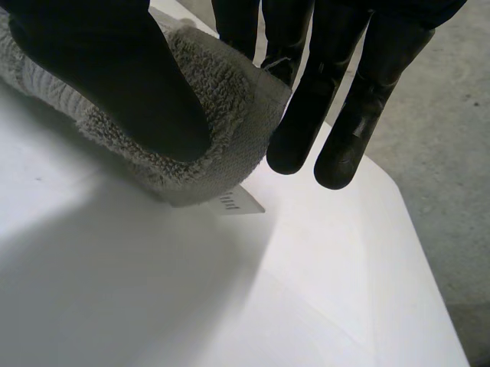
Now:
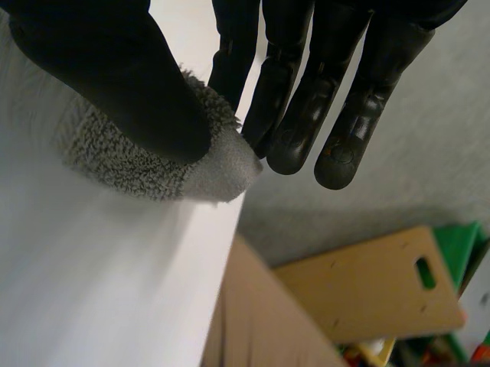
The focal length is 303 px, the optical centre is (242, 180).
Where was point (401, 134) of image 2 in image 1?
out of view
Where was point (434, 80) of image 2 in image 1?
out of view
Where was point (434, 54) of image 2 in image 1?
out of view
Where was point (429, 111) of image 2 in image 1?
out of view
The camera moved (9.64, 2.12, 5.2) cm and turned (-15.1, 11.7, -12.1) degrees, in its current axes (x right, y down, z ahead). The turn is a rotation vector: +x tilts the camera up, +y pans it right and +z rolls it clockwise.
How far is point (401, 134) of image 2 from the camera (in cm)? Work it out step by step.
Same point in image 1: out of view, so can't triangulate
Depth: about 69.4 cm
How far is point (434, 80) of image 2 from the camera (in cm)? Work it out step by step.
Same point in image 1: out of view, so can't triangulate
Depth: about 61.1 cm
